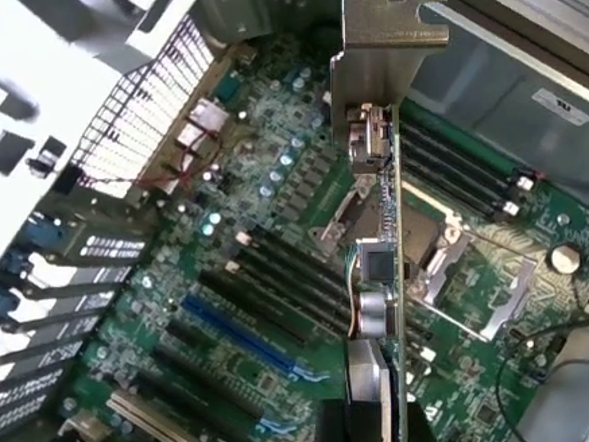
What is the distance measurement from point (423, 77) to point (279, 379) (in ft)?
0.744

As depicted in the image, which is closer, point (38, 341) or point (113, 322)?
point (38, 341)

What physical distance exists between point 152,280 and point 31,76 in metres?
0.190

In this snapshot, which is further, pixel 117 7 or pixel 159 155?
pixel 117 7

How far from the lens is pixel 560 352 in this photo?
1.168 feet

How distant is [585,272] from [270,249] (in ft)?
0.735

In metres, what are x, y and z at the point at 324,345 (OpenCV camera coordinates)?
(0.021, 0.087, 0.373)

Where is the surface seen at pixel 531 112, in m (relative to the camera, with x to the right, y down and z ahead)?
(0.130, -0.059, 0.281)

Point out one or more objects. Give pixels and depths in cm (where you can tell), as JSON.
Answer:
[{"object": "gpu", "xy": [378, 276]}, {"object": "motherboard", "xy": [235, 236], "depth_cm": 38.5}]

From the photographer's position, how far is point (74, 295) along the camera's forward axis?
32.4 cm

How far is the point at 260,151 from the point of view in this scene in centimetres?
38.9

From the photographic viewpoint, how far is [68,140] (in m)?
0.242

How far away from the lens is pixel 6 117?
1.373 ft

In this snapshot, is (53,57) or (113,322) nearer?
(113,322)

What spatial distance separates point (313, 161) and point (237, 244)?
0.264 ft

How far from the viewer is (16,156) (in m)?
0.396

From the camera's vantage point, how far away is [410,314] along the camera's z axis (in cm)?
37.0

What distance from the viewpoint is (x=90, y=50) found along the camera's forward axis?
0.421 meters
